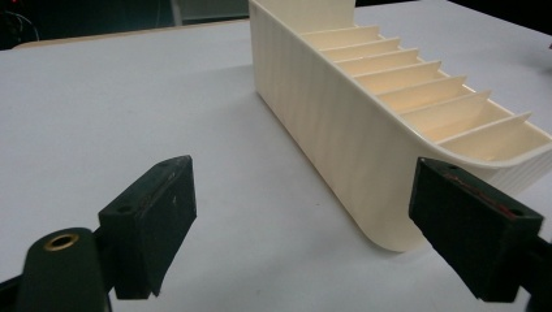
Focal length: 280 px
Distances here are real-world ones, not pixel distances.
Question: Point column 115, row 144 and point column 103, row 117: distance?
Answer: 0.059 meters.

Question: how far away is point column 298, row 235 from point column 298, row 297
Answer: 0.050 meters.

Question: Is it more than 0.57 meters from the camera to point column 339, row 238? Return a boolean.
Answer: False

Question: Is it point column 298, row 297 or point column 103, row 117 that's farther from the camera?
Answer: Point column 103, row 117.

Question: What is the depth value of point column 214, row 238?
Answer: 0.233 meters.

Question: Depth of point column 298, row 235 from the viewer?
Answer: 0.243 meters.

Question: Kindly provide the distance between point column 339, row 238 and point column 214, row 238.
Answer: 0.106 meters.

